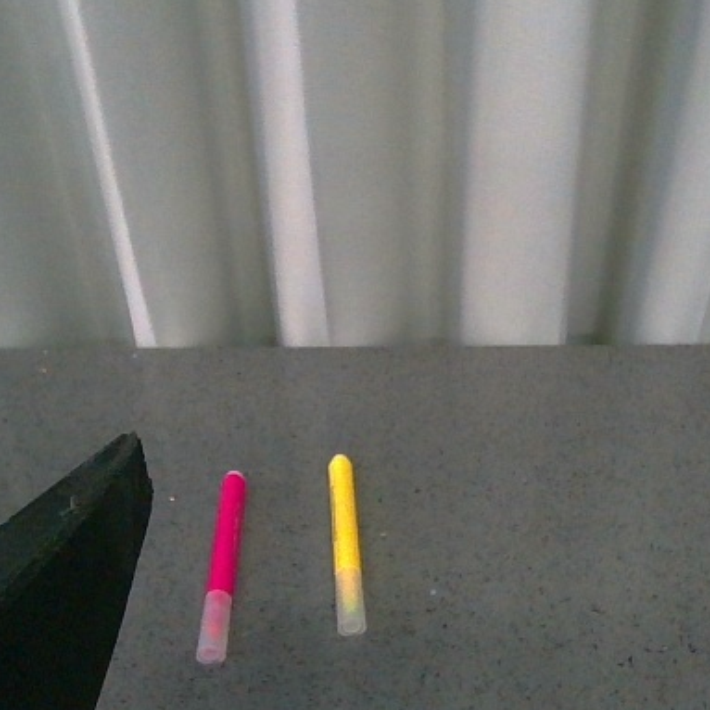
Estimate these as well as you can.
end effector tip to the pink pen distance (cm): 39
